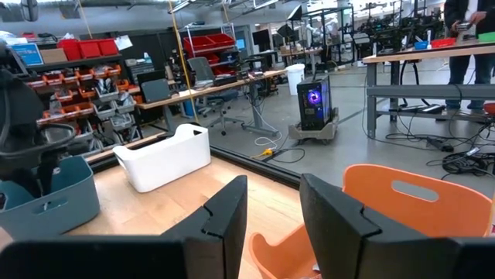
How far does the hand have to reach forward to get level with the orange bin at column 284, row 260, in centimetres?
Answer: 10.7 cm.
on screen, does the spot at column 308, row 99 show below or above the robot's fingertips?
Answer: Above.
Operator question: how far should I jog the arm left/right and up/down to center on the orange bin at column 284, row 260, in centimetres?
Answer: Right by 2.6 cm / down by 15.4 cm.
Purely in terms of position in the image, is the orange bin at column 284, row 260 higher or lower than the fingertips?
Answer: Lower.
